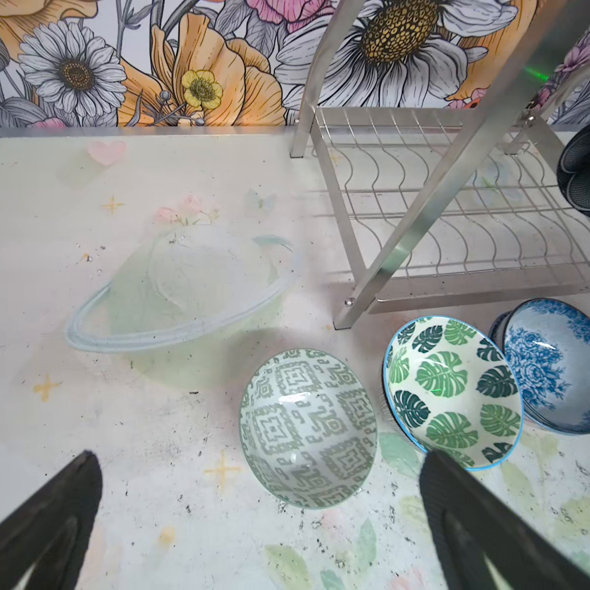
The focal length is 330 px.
[request] With the gripper opened to 3 in, will the leaf-print bowl at column 450, row 388 fit between the fingers? Return a boolean.
[reply] False
[request] In terms of depth, which comes first from the camera: the dish rack leg at column 562, row 21 or the blue floral bowl at column 562, row 359?
[reply] The dish rack leg.
[request] what's the real distance the blue floral bowl at column 562, row 359 to the grey-green patterned bowl at column 306, row 410
[reply] Approx. 11.1 in.
[request] Please tell me the depth of the grey-green patterned bowl at column 306, row 410 as seen from the camera.
[reply] Approx. 12.9 in.
